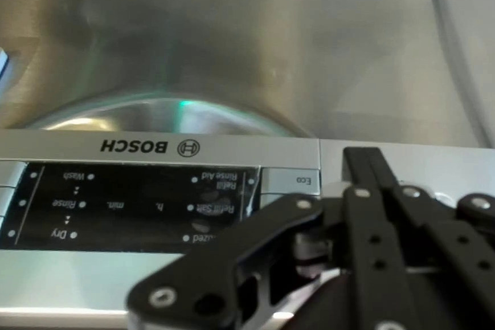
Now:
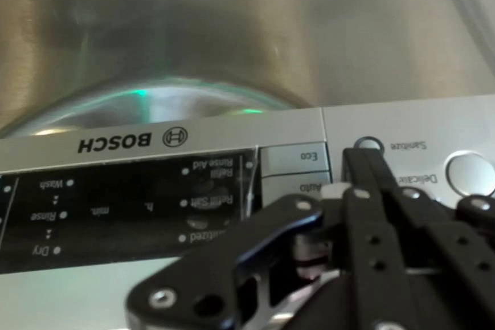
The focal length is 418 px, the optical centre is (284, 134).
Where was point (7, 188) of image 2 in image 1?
[33, 174]
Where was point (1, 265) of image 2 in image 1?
[22, 242]
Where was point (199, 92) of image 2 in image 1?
[205, 108]
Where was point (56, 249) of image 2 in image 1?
[72, 234]
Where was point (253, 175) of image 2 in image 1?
[254, 191]
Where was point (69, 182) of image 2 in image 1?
[90, 176]
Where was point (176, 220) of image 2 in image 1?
[182, 221]
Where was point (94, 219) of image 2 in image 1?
[108, 211]
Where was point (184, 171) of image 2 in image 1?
[193, 179]
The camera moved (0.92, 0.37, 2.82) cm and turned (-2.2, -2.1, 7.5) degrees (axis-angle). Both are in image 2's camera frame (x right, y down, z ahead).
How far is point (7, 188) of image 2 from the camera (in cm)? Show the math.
In image 1: (33, 174)
Lens distortion: small
Without the rotation = (33, 174) rotated by (2.2, 2.1, -7.5) degrees = (60, 188)
Disparity in x = 60 - 7 = 53 px
Pixels from centre = 60 - 284 = -224 px
Depth = (focal length * move right - pixels from centre * move ahead) / disparity = (418 * 0.92 - (-224) * 2.82) / 53 = (384.56 - (-631.68)) / 53 = 1016.24 / 53 = 19.2 cm
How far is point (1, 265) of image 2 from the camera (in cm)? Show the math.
In image 1: (22, 242)
Lens distortion: small
Without the rotation = (22, 242) rotated by (2.2, 2.1, -7.5) degrees = (60, 254)
Disparity in x = 60 - 1 = 59 px
Pixels from centre = 60 - 284 = -224 px
Depth = (focal length * move right - pixels from centre * move ahead) / disparity = (418 * 0.92 - (-224) * 2.82) / 59 = (384.56 - (-631.68)) / 59 = 1016.24 / 59 = 17.2 cm
